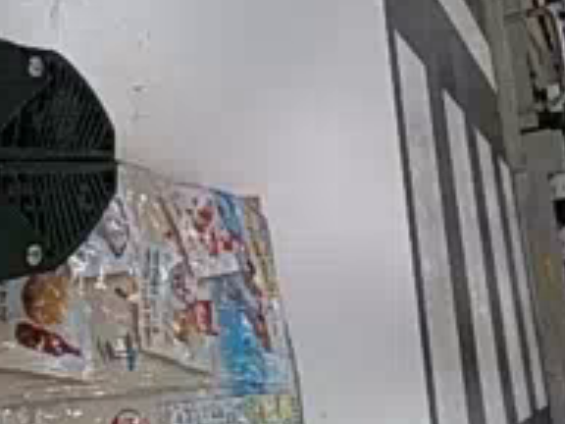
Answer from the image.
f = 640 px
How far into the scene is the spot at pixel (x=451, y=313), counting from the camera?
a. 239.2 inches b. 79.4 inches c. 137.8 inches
c
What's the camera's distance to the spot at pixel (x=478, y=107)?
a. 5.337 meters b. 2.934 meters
a
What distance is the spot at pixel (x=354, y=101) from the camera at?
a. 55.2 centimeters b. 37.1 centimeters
a
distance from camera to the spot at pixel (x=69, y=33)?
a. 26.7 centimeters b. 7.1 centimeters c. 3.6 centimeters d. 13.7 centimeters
a
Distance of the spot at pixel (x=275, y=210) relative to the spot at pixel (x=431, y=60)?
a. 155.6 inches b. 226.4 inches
a
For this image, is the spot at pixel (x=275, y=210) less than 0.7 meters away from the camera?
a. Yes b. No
a
